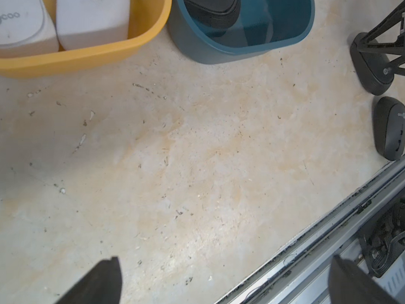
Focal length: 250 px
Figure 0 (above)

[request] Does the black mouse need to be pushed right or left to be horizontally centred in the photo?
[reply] Left.
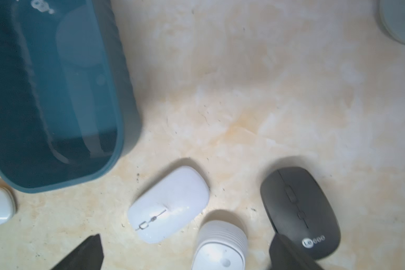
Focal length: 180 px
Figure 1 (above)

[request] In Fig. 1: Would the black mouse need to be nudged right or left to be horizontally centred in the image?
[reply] Left.
